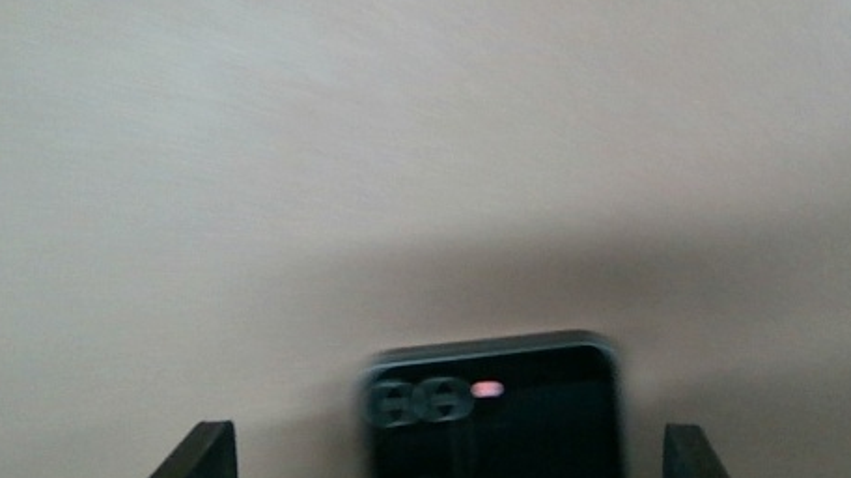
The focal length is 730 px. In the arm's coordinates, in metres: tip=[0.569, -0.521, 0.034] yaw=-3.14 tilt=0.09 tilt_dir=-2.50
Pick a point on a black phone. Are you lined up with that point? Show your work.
Black phone: pixel (493, 434)
Spot straight below the gripper: (450, 386)
Error right in the picture ≈ 0.011 m
Error up in the picture ≈ -0.014 m
Picture right, in the arm's axes = (cos(yaw), sin(yaw)) = (cos(-3.14), sin(-3.14)) = (-1.000, -0.002)
Picture up, in the arm's axes = (-sin(yaw), cos(yaw)) = (0.002, -1.000)
Move = error right × picture right + error up × picture up = 0.011 × (-1.000, -0.002) + (-0.014) × (0.002, -1.000) = (-0.011, 0.014) m
New position = tip + move = (0.569, -0.521) + (-0.011, 0.014) = (0.558, -0.507) m
Distance to move = √((-0.011)² + 0.014²) = 0.018 m
Lined up (within 0.02 m)? 0.018 < 0.02, so yes
